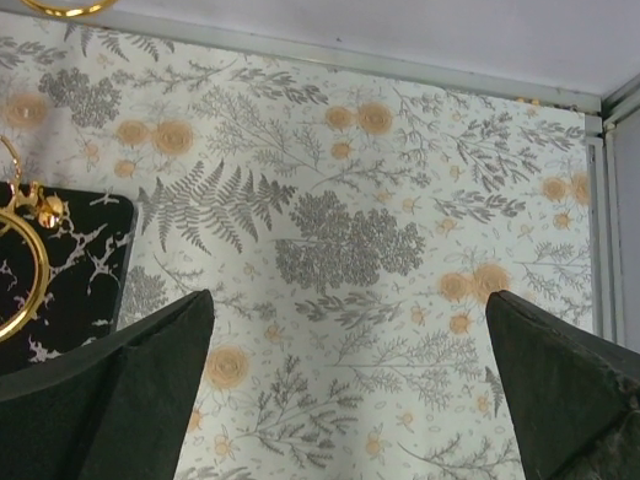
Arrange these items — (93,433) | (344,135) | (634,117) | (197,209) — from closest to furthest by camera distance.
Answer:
(93,433), (197,209), (344,135), (634,117)

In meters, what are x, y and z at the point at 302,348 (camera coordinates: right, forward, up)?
(-0.016, 0.466, -0.104)

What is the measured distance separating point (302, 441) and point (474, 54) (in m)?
0.46

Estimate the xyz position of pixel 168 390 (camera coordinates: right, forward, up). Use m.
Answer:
(-0.036, 0.116, -0.036)

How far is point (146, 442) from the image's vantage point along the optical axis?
4.12 inches

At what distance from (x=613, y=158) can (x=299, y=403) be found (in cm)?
47.8

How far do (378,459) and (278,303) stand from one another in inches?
6.88

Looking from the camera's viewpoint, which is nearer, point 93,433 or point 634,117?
point 93,433

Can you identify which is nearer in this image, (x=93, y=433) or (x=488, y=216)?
(x=93, y=433)

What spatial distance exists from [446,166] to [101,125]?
36.5 centimetres

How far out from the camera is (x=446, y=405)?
0.47 meters

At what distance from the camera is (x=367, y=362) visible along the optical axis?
0.47 meters

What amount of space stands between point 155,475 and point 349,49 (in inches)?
20.75

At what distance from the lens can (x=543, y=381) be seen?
0.339 ft

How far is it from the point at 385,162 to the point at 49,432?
18.72 inches

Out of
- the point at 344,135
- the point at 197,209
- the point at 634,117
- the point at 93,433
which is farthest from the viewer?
the point at 634,117

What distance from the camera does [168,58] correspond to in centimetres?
52.7

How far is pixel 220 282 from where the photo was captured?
47.4 cm

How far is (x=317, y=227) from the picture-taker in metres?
0.50

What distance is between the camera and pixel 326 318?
18.68 inches

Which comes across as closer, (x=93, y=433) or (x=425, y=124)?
(x=93, y=433)

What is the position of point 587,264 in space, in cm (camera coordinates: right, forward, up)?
(29.9, 51.6, -2.8)

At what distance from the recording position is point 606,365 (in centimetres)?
8.2
